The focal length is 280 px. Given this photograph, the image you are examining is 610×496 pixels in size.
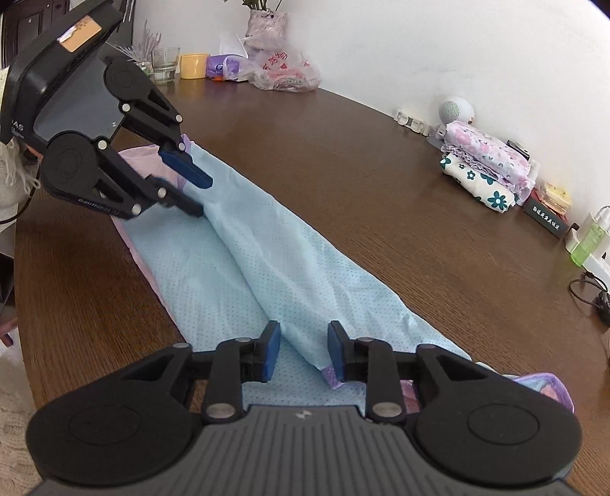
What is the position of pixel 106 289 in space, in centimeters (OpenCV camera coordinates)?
(-15.0, 2.3, 17.7)

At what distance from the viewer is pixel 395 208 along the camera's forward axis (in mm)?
318

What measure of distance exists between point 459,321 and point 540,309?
14.4 cm

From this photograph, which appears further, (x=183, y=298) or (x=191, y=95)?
(x=191, y=95)

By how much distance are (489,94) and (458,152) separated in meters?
0.262

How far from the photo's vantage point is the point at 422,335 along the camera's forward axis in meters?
0.183

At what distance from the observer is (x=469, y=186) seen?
1.274ft

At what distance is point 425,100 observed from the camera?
0.577m

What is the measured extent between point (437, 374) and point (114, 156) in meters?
0.217

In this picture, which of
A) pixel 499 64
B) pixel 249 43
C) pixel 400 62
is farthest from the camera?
pixel 249 43

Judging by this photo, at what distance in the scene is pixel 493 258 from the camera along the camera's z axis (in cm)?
28.9

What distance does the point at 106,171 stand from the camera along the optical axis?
0.159m

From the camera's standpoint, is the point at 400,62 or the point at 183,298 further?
the point at 400,62

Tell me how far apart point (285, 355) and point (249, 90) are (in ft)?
2.227

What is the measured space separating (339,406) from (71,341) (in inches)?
7.50

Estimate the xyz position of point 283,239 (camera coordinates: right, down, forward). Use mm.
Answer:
(-17, -15, 225)

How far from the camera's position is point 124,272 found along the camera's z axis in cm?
19.1

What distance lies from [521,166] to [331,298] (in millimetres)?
391

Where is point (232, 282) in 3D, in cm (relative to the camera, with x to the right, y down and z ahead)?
(-5.1, 1.7, 19.5)

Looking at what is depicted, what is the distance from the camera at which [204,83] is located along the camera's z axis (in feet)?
2.100

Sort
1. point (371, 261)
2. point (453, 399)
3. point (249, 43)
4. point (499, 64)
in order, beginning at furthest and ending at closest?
point (249, 43)
point (499, 64)
point (371, 261)
point (453, 399)

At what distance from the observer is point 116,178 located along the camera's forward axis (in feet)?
0.541

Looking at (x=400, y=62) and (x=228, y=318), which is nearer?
(x=228, y=318)
